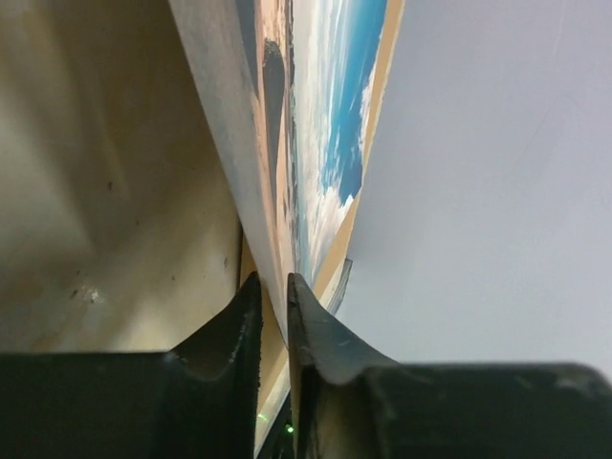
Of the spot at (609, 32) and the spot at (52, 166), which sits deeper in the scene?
The spot at (609, 32)
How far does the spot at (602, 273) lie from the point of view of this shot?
Approximately 588 millimetres
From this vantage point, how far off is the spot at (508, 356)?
Approximately 709 millimetres
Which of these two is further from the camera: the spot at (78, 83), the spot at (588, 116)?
The spot at (588, 116)
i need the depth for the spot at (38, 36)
Approximately 72 millimetres
